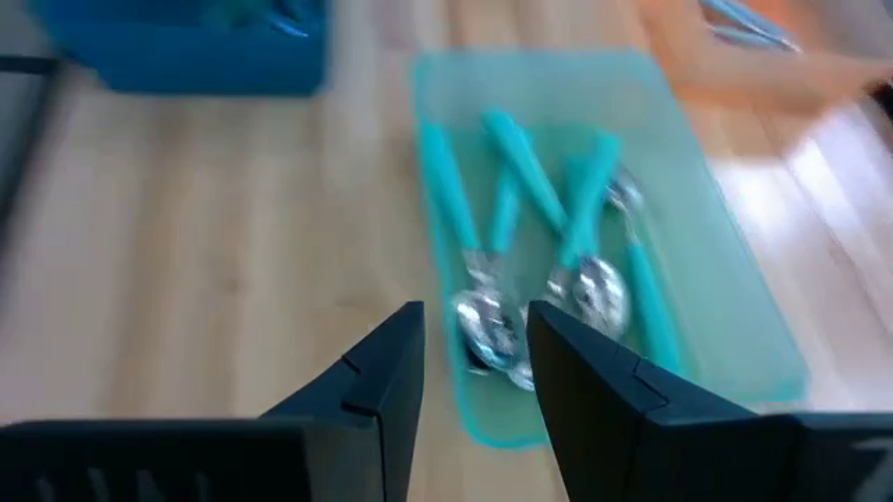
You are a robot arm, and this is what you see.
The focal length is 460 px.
[request] Up or down relative to the camera picture to get the arm pointing at the spoon bowls at <487, 328>?
A) up B) down
[reply] B)
[request] How much distance separates the camera from the spoon bowls at <487, 328>?
A) 0.27 m B) 0.17 m
[reply] A)
